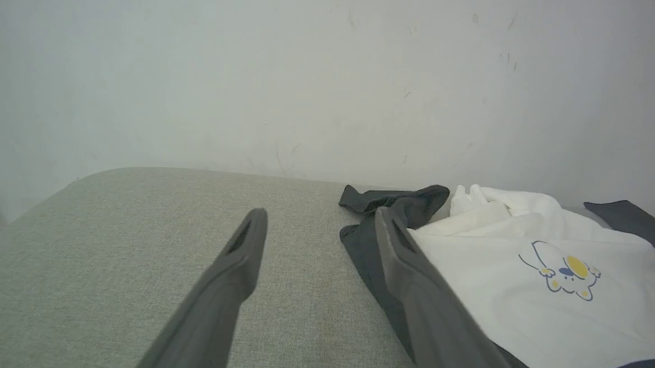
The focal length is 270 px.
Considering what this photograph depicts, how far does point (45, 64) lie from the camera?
1.679 ft

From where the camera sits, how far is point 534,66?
48.7cm

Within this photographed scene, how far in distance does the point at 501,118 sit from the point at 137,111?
722 millimetres

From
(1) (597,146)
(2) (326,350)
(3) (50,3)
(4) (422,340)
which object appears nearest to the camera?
(4) (422,340)

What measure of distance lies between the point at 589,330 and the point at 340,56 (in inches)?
19.32

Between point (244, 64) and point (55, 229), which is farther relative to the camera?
point (244, 64)

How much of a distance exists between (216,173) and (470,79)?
0.476m

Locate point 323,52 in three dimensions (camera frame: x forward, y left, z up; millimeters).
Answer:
(491, 6, 230)

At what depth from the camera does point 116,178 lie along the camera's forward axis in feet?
1.341

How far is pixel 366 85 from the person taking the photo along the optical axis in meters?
0.515

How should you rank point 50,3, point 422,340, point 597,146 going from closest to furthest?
1. point 422,340
2. point 50,3
3. point 597,146

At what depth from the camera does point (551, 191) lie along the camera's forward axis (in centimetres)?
61.1

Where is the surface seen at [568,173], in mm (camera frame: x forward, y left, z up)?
(588, -536, 24)

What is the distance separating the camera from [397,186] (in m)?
0.616

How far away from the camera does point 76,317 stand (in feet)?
0.667

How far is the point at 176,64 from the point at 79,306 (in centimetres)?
44.1

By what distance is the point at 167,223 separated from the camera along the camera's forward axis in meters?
0.310

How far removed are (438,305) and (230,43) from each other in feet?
1.778

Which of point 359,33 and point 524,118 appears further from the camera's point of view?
point 524,118

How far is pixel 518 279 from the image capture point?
0.254 metres

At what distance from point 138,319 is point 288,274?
0.399 ft

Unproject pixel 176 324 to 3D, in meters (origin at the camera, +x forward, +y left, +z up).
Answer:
(0.060, 0.034, -0.031)

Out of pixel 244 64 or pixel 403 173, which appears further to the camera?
pixel 403 173
